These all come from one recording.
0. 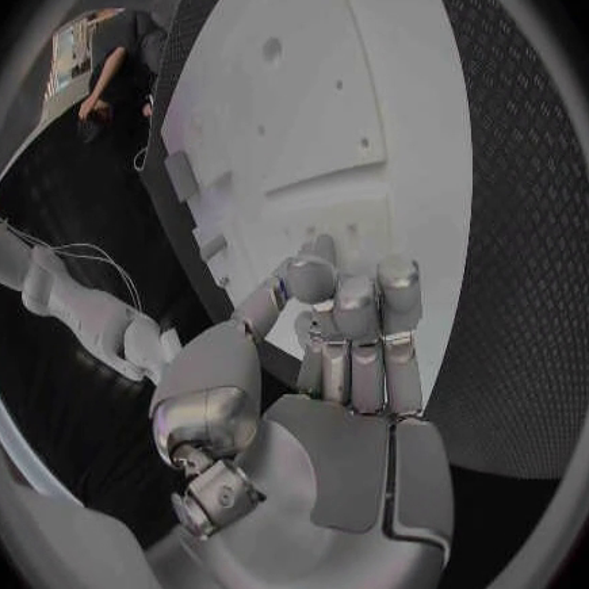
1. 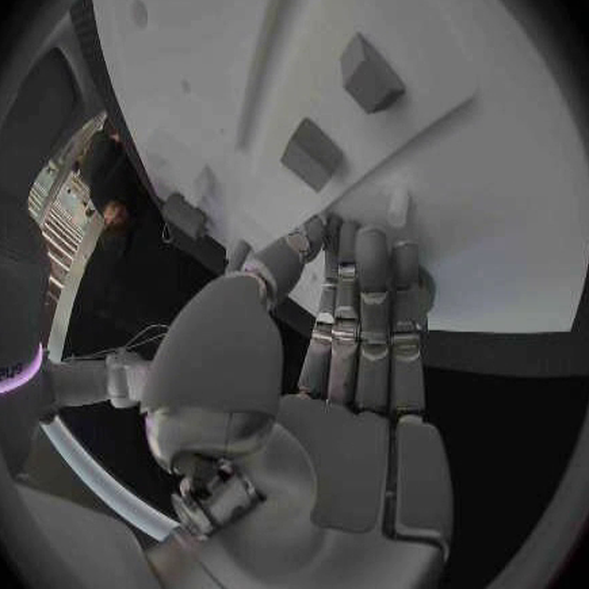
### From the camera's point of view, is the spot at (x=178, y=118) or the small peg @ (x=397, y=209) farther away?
spot at (x=178, y=118)

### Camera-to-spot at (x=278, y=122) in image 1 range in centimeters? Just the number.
7.3

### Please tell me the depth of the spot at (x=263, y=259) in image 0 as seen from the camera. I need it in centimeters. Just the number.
21.6

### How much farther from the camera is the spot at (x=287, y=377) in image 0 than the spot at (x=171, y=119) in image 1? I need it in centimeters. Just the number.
33.2

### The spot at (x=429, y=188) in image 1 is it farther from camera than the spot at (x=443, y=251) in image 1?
No

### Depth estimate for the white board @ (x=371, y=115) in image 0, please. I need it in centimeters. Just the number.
7.5

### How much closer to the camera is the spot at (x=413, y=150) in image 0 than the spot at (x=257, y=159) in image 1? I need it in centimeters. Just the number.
3.1

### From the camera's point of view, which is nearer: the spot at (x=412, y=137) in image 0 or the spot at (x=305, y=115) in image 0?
spot at (x=412, y=137) in image 0

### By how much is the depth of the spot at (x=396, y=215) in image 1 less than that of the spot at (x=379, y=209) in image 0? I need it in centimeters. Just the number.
2.8

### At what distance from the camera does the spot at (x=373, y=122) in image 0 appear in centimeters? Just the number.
7.7

